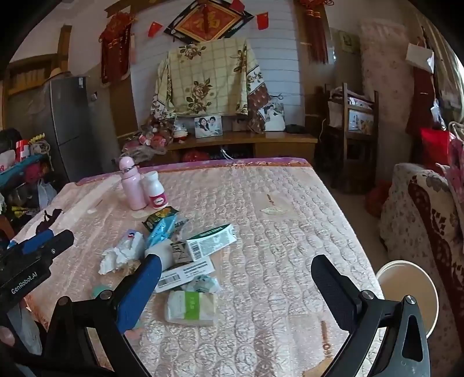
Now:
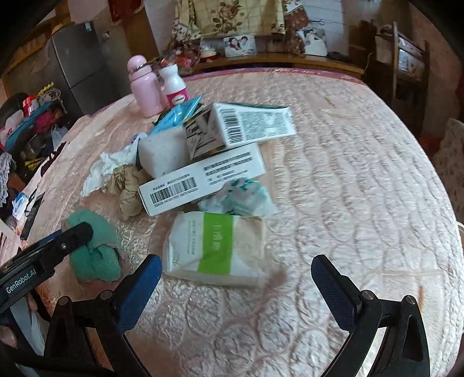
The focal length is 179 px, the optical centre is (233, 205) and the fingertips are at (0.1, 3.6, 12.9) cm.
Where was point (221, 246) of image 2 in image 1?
[194, 307]
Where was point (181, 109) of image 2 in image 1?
[165, 223]
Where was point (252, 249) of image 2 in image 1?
[209, 308]
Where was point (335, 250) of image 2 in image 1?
[256, 307]
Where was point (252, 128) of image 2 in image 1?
[206, 249]
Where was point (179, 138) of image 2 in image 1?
[168, 250]
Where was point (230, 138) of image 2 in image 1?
[195, 257]
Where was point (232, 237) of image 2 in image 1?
[199, 302]
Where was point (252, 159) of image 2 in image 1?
[207, 264]
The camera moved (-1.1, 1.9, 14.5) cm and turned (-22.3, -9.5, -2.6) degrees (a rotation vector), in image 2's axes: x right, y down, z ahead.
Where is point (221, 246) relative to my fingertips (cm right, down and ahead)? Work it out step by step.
In image 1: (194, 307)
Lens distortion: too large to triangulate
Estimated depth ~ 12.3 cm
Right of the camera = (x - centre x) * depth / focal length = (221 - 233) * 12.3 / 179 = -0.8 cm
Down from the camera = (y - centre y) * depth / focal length = (246 - 205) * 12.3 / 179 = 2.8 cm
From the fingertips = (right, down, depth) - fingertips = (-0.8, 2.8, 12.3) - (0.1, 3.6, 12.9) = (-0.9, -0.8, -0.6) cm
Between the fingers? yes
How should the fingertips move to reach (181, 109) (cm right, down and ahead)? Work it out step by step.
In image 1: (165, 223)
Lens distortion: too large to triangulate
Estimated depth ~ 19.8 cm
Right of the camera ~ -6.7 cm
Down from the camera ~ -12.3 cm
From the fingertips = (right, down, depth) - fingertips = (-6.7, -12.3, 19.8) - (0.1, 3.6, 12.9) = (-6.8, -15.9, 6.9) cm
Between the fingers? no
